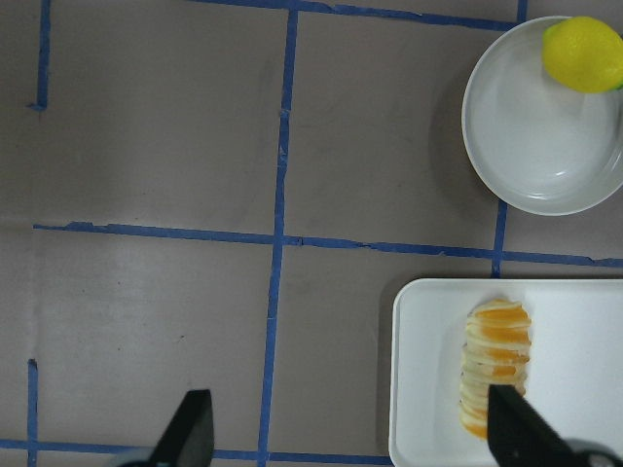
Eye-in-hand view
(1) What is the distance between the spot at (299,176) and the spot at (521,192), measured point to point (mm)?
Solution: Looks like 234 millimetres.
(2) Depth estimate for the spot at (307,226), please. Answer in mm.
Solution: That's 477 millimetres.
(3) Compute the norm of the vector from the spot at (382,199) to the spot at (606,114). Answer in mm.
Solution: Best guess: 255 millimetres.
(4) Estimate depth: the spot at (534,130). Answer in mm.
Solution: The spot at (534,130) sits about 476 millimetres away.
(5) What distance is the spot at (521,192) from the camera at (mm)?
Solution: Roughly 477 millimetres from the viewpoint.
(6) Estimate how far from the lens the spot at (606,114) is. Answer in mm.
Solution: Somewhere near 477 millimetres.
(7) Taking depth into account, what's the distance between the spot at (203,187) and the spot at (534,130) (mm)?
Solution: Straight line: 351 millimetres.
